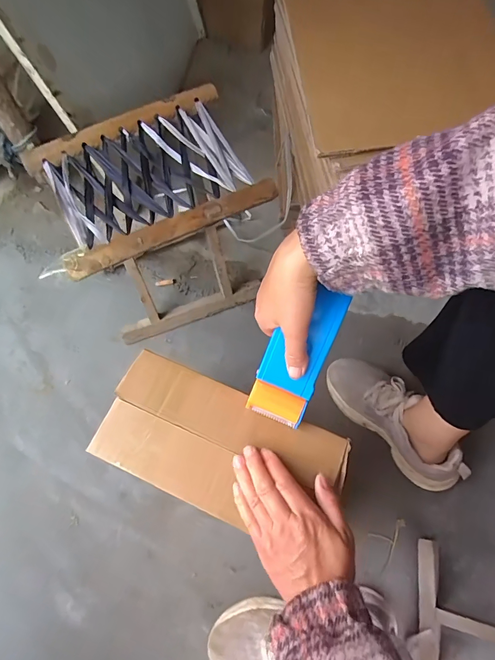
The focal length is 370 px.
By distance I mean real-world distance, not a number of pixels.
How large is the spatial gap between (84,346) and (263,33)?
0.87 meters

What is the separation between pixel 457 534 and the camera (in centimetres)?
56.9

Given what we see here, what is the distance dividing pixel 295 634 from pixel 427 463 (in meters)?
0.34

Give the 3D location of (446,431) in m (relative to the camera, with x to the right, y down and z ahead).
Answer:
(0.276, 0.141, 0.513)

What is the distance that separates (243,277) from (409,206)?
0.50 metres

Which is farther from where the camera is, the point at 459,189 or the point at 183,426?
the point at 183,426

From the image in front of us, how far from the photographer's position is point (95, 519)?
58.2cm

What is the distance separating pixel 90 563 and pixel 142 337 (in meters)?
0.36

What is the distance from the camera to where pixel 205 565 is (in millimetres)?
566

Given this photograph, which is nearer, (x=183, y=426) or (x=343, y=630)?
(x=343, y=630)

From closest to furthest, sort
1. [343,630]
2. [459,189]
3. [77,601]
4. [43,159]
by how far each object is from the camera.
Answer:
[459,189], [343,630], [43,159], [77,601]

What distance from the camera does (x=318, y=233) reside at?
0.29 metres

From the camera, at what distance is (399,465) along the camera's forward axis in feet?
1.97

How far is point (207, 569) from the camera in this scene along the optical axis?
0.56m

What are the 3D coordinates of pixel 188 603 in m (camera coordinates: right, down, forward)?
(-0.088, 0.406, 0.547)

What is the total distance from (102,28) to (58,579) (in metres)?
1.03

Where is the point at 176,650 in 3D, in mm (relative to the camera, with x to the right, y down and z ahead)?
(-101, 456, 524)

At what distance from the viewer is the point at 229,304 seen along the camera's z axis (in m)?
0.70

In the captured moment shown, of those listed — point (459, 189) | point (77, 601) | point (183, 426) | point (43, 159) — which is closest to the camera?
point (459, 189)

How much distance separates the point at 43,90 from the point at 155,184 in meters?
0.25

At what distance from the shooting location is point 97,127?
1.625ft

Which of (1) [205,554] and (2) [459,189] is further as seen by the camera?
(1) [205,554]

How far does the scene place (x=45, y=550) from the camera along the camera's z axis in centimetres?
56.3
